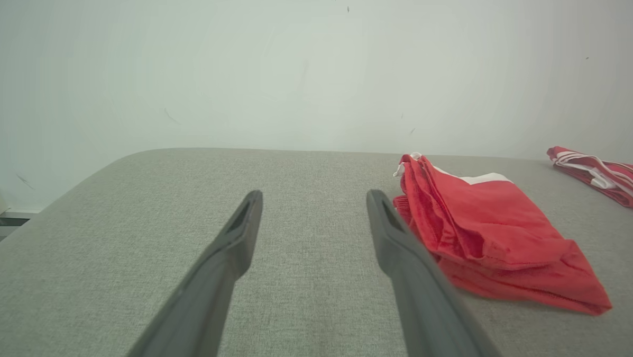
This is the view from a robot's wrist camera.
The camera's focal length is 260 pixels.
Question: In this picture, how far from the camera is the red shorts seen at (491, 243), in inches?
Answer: 7.4 in.

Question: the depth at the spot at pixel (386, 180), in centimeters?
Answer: 37.8 cm.

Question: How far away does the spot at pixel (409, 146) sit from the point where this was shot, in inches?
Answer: 26.4 in.

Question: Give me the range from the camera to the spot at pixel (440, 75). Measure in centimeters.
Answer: 59.9 cm.

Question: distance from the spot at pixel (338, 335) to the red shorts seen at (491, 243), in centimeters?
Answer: 13.3 cm.

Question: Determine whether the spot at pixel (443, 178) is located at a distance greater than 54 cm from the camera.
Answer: No.

